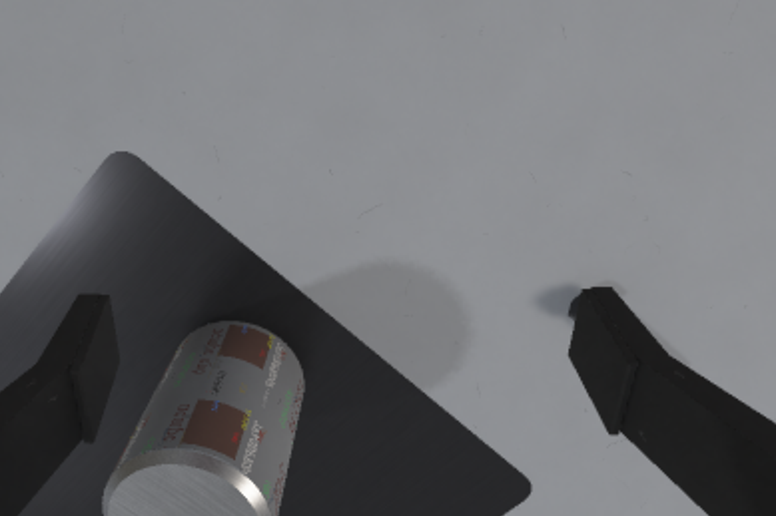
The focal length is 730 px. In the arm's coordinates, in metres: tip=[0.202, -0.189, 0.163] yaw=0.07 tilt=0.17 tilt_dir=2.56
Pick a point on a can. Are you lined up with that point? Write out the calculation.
Can: at (208, 457)
Spot straight below the gripper: (377, 102)
Error right in the image ≈ -0.061 m
Error up in the image ≈ -0.120 m
Image right, in the arm's axes = (cos(yaw), sin(yaw)) = (cos(0.07), sin(0.07)) = (0.998, 0.070)
Image up, in the arm's axes = (-sin(yaw), cos(yaw)) = (-0.070, 0.998)
Move = error right × image right + error up × image up = -0.061 × (0.998, 0.070) + (-0.120) × (-0.070, 0.998) = (-0.052, -0.124) m
Target = tip + move = (0.202, -0.189) + (-0.052, -0.124) = (0.150, -0.313) m
Distance to move = √((-0.052)² + (-0.124)²) = 0.134 m
Lined up (within 0.02 m)? 0.134 ≥ 0.02, so no
